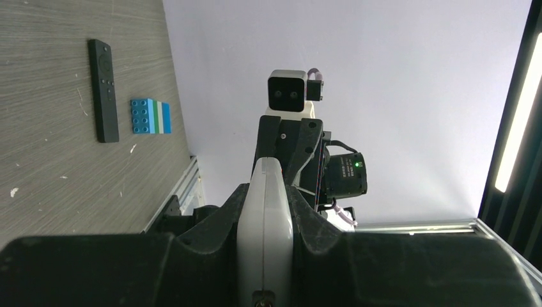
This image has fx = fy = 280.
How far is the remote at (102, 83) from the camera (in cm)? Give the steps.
Real span ≈ 14.9 cm
Edge pixels: (98, 40), (108, 142)
Span in pixels = √((108 − 98)² + (142 − 40)²) = 102 px
Depth = focal length × real span ÷ span in pixels = 280 × 14.9 ÷ 102 = 40.9 cm
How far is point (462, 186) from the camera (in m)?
0.901
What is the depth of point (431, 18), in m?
0.712
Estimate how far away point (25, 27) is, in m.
0.297
